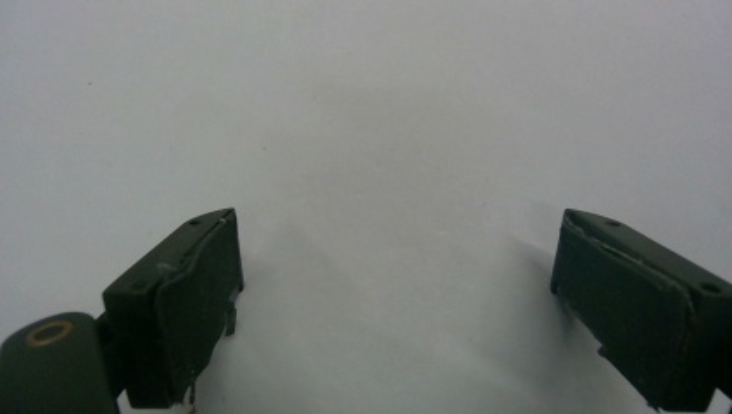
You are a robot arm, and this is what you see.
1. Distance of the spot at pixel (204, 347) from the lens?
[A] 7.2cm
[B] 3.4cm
A
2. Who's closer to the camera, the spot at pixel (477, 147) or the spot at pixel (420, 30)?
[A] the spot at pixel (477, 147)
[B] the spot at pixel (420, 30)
A
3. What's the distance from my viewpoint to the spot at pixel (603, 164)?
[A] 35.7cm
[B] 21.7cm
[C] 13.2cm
C
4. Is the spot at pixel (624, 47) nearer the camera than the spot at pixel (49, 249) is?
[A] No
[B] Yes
A
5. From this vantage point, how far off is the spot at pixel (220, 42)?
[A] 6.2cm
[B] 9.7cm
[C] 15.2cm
C
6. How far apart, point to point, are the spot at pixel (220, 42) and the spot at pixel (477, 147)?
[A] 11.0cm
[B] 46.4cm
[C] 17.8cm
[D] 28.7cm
A
